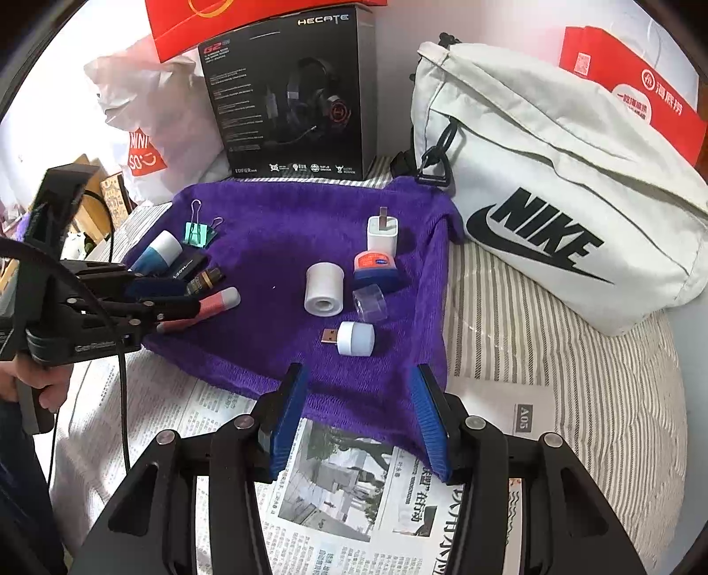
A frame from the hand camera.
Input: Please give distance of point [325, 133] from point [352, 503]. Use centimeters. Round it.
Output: Around 36 cm, point to point.
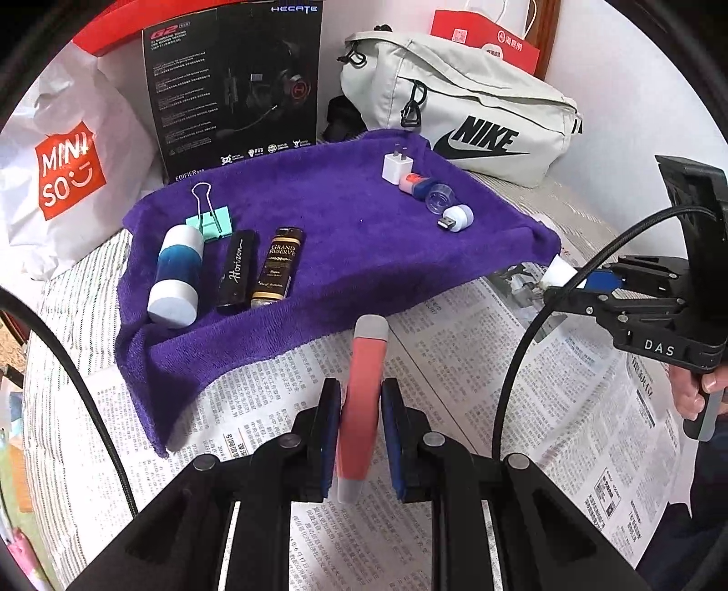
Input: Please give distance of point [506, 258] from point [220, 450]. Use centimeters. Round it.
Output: Around 26 cm, point to point.
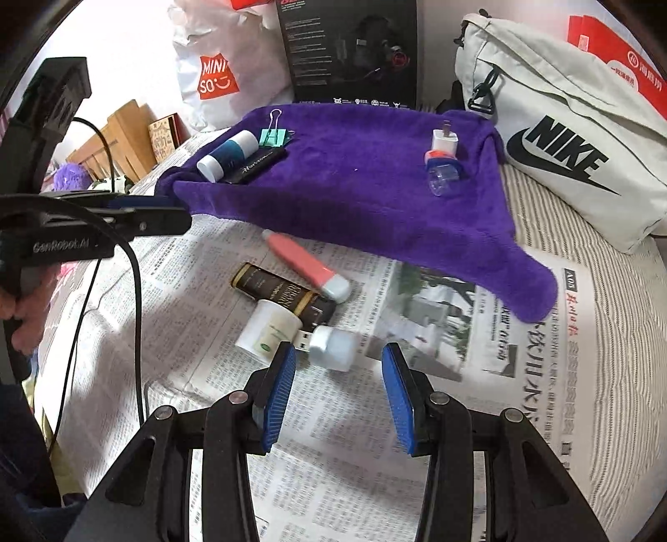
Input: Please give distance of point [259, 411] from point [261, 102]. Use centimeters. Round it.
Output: Around 46 cm, point to point.
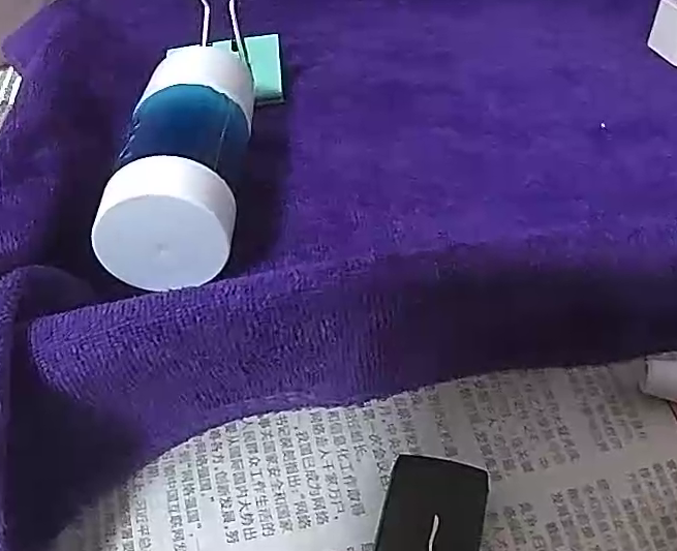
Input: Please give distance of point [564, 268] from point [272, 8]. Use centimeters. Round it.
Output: Around 20 cm, point to point.
